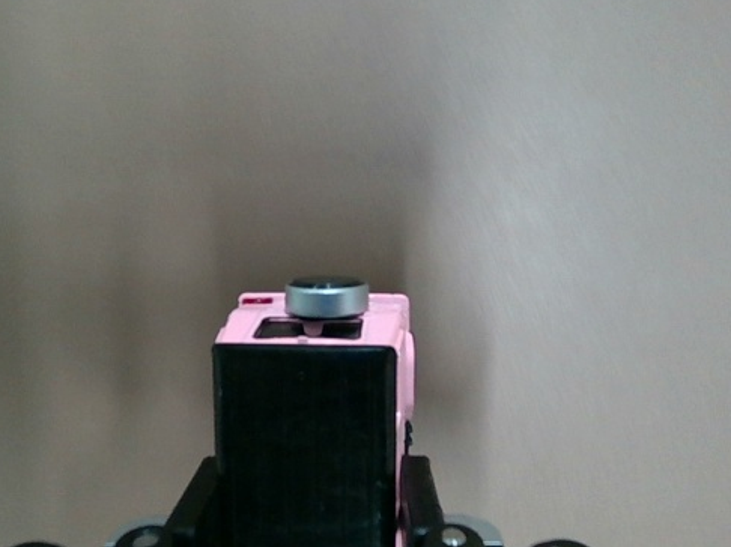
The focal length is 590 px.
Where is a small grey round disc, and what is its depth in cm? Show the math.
Pixel: (313, 298)
Endpoints: (286, 298), (367, 298)
Apparent size = 367 - 286 = 81 px
True size ≈ 2.0 cm
Depth = focal length × true size / apparent size = 590 × 2.0 / 81 = 14.6 cm
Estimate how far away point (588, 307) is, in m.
0.183
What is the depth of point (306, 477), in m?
0.130
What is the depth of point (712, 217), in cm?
17.7
